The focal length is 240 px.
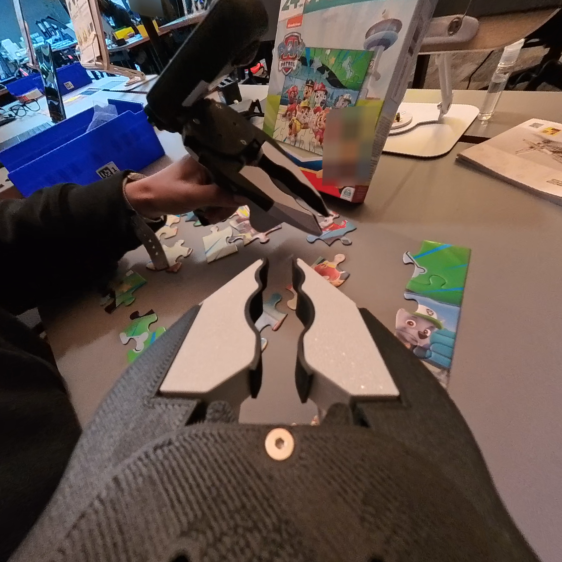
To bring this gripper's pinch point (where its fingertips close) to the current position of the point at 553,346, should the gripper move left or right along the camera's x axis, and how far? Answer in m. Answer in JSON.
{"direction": "right", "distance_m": 0.207}

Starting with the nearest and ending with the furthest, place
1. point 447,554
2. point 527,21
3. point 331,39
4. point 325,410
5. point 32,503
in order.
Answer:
point 447,554 → point 325,410 → point 32,503 → point 527,21 → point 331,39

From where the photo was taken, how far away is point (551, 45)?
1.237 metres

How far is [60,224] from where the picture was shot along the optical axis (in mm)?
262

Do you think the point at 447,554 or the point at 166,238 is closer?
the point at 447,554

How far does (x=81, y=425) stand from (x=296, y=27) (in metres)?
0.500

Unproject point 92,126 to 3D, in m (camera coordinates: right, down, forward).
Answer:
(-0.373, -0.306, 0.467)

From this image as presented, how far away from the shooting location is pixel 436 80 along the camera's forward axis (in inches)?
78.88

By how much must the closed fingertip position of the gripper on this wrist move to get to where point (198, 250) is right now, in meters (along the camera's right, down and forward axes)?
(-0.119, -0.030, 0.186)

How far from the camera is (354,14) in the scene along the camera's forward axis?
24.5 cm

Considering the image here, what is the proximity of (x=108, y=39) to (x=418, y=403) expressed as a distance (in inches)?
206.95

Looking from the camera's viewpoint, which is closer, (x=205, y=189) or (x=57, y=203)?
(x=205, y=189)

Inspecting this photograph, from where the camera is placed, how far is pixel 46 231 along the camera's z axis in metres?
0.262

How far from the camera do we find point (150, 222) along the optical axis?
28.5cm

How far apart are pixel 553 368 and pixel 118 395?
0.877 feet

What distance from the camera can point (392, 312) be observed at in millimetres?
223

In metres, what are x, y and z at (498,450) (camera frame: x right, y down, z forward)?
(0.141, 0.110, 0.153)

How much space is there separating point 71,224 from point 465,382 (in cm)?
40.8

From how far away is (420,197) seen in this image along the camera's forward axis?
30.3cm

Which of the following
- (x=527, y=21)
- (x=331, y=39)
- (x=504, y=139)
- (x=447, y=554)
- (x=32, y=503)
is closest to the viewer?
(x=447, y=554)

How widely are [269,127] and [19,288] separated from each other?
0.389 m

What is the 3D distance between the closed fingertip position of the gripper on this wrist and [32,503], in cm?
23.9

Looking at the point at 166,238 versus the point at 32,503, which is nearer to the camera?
the point at 32,503

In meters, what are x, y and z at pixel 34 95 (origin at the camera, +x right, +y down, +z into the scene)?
(-1.799, -1.356, 1.724)

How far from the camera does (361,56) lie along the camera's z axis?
0.818 feet

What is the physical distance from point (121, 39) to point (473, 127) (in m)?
4.820

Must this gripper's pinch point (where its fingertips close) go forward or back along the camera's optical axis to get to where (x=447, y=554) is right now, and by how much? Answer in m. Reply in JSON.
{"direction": "back", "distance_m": 0.115}
